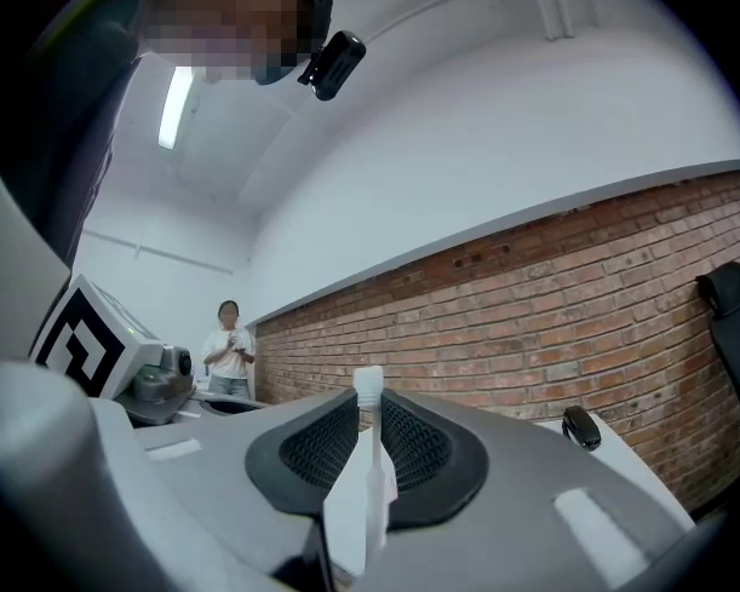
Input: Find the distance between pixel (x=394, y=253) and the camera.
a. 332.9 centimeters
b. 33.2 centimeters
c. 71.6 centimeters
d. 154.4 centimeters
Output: c.
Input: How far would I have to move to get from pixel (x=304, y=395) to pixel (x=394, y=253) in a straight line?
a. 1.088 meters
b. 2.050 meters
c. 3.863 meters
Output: a.
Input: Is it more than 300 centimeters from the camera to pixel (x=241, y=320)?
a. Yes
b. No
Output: b.
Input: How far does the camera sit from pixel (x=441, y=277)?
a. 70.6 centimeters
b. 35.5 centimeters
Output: a.
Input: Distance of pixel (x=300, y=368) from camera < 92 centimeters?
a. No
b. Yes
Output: a.
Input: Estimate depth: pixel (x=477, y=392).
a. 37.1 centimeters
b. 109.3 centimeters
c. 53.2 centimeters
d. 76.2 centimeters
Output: c.
